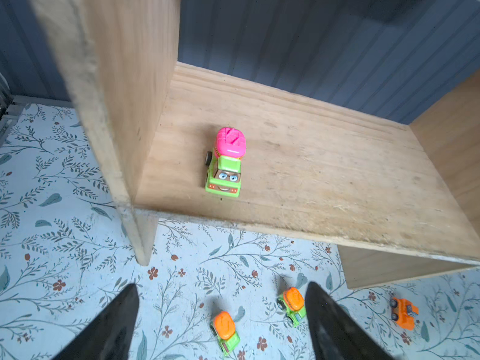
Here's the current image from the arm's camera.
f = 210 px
how far is the pink-and-lime truck at (226, 162) off the gripper centerline, left or right?
=> Right 0.6 cm
The pink-and-lime truck at (226, 162): how far in front of the fingers, along the direction the hand points?
=> ~9.0 cm
